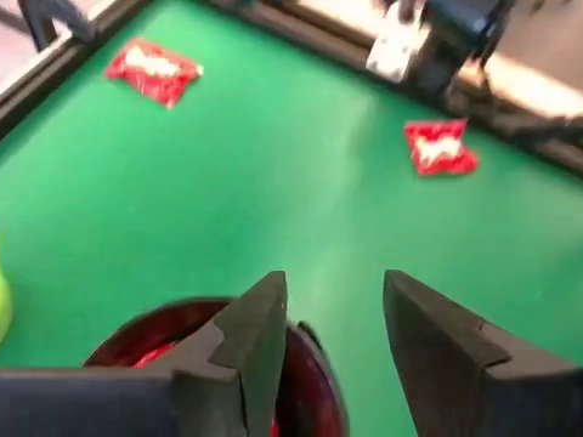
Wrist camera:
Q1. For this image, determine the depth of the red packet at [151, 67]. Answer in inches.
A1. 17.0

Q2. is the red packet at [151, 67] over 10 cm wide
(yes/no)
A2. No

